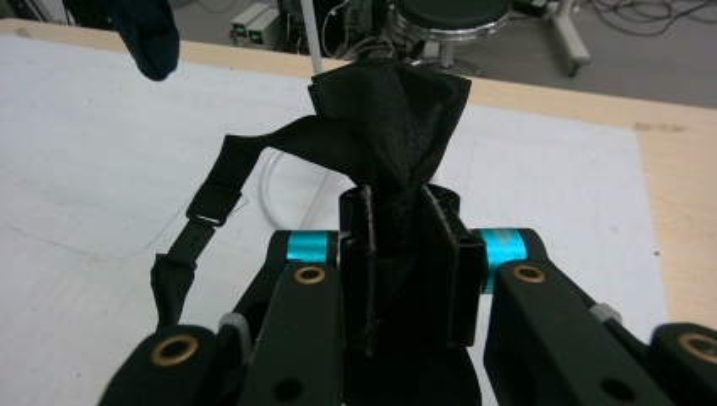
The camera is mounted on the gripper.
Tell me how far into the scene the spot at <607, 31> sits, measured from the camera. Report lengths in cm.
166.6 cm
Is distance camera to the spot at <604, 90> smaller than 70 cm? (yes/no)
no
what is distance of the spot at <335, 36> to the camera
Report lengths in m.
1.638 m
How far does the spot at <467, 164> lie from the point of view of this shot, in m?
0.288 m
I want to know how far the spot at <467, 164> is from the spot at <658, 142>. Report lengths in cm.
18.1 cm
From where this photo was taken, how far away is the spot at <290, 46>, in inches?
63.1 in
